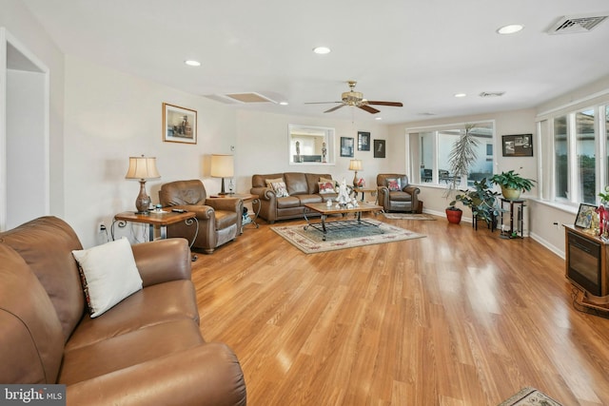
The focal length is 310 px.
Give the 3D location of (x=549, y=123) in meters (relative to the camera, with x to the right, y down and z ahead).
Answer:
(3.84, -1.25, 4.80)

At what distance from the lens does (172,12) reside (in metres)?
2.25

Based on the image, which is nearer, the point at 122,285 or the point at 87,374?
the point at 87,374

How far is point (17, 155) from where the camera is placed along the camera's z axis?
8.09 ft

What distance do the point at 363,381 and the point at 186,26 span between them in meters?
2.83

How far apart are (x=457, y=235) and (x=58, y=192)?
17.9 ft

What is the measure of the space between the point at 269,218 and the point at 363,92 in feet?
9.20

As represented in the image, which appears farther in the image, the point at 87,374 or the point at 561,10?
the point at 561,10

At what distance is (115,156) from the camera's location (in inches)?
148

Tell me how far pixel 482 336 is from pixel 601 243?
1.36 meters

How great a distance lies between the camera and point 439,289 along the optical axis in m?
2.88

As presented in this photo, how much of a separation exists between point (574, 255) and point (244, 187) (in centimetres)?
530

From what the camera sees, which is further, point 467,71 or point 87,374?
point 467,71

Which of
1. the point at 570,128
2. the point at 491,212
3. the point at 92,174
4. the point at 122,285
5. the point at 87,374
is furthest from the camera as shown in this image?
the point at 491,212

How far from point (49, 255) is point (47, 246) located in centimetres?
4

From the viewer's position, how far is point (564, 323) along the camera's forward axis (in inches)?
88.3

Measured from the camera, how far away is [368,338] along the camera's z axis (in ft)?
6.76

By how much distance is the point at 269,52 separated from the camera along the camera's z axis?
301cm

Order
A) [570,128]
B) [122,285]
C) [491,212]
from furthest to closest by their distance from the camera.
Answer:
[491,212]
[570,128]
[122,285]

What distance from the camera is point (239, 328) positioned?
2.19 m

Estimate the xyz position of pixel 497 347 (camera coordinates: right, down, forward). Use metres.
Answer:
(1.23, 0.92, 1.95)

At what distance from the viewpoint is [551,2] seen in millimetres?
2008

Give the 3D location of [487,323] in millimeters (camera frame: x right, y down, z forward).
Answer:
(1346, 888, 2248)
